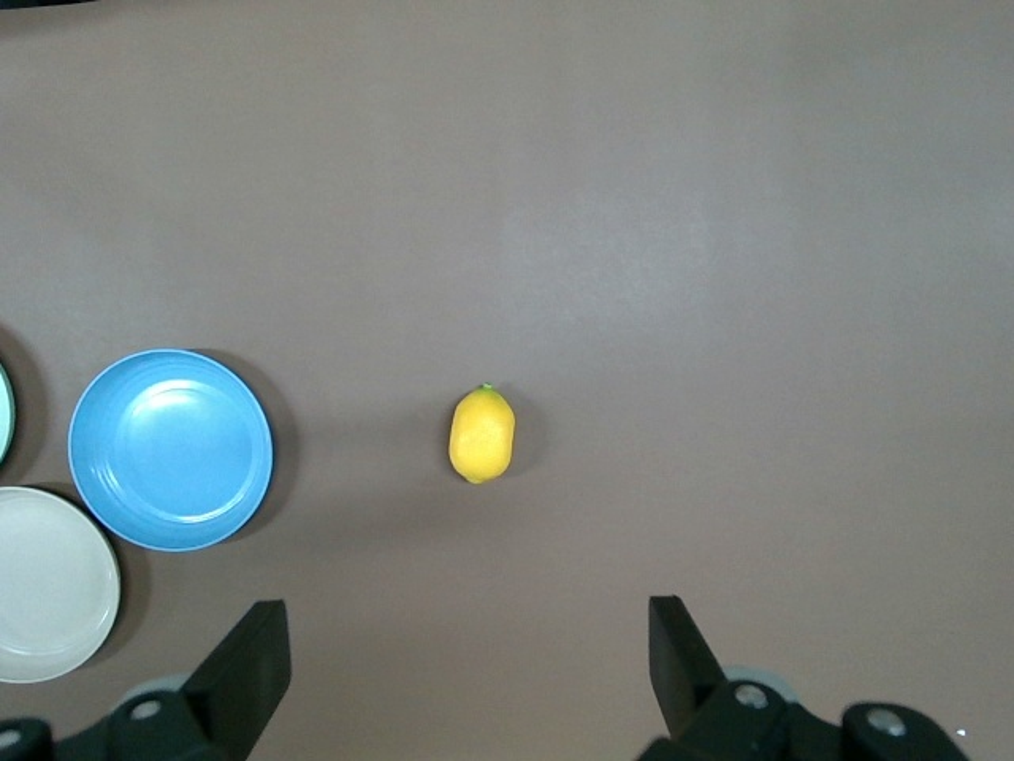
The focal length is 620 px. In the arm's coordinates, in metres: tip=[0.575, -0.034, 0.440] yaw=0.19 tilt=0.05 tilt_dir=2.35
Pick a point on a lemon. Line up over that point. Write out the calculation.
Lemon: pixel (484, 433)
Going straight down, the gripper lands at: (508, 417)
Gap right in the picture ≈ -0.022 m
Gap up in the picture ≈ -0.013 m
Picture right, in the arm's axes = (cos(yaw), sin(yaw)) = (cos(0.19), sin(0.19)) = (0.982, 0.189)
Picture up, in the arm's axes = (-sin(yaw), cos(yaw)) = (-0.189, 0.982)
Move = gap right × picture right + gap up × picture up = -0.022 × (0.982, 0.189) + (-0.013) × (-0.189, 0.982) = (-0.019, -0.017) m
New position = tip + move = (0.575, -0.034) + (-0.019, -0.017) = (0.556, -0.051) m
Length of the move = √((-0.019)² + (-0.017)²) = 0.025 m
Lined up before moving (within 0.02 m)? 0.025 ≥ 0.02, so no
